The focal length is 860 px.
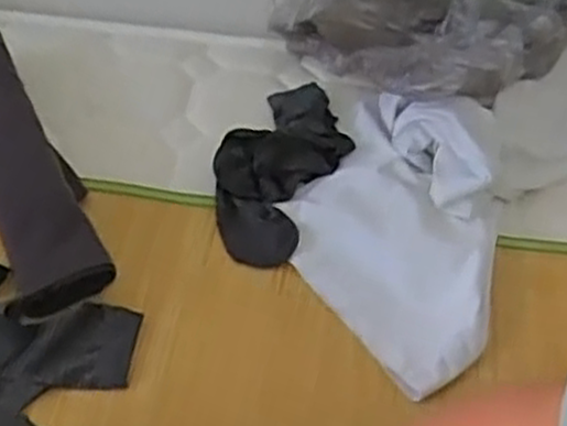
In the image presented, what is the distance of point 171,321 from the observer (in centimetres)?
78.8

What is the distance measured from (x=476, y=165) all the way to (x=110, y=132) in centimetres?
41.8

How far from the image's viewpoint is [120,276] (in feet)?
2.629

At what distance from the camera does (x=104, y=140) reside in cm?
98.9

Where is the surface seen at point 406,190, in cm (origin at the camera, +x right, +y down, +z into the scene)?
(12.8, -2.3, 89.5)

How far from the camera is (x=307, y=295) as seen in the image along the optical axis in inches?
32.59

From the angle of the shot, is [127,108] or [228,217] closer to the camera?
[228,217]

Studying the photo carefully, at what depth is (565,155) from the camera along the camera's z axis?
3.189 ft

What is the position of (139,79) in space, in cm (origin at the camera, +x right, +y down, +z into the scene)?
(-17.7, -16.4, 104.8)

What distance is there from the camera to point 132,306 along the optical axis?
0.794 meters

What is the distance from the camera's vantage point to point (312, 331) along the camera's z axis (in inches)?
31.38

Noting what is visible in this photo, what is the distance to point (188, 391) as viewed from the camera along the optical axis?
2.430 feet

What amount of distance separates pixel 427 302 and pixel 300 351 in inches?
5.23

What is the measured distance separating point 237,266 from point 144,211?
0.113m

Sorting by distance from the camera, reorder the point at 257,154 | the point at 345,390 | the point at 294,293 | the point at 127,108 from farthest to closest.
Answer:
the point at 127,108 → the point at 257,154 → the point at 294,293 → the point at 345,390

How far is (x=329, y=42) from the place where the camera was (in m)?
1.060

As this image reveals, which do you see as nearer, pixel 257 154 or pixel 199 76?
pixel 257 154

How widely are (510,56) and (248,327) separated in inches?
14.98

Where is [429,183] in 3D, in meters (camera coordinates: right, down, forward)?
(0.155, -0.032, 0.910)

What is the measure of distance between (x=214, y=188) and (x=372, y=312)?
0.685ft

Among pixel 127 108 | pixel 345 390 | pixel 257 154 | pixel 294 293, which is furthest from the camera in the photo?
pixel 127 108

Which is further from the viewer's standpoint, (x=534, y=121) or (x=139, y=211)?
(x=534, y=121)

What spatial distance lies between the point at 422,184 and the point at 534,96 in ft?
0.674
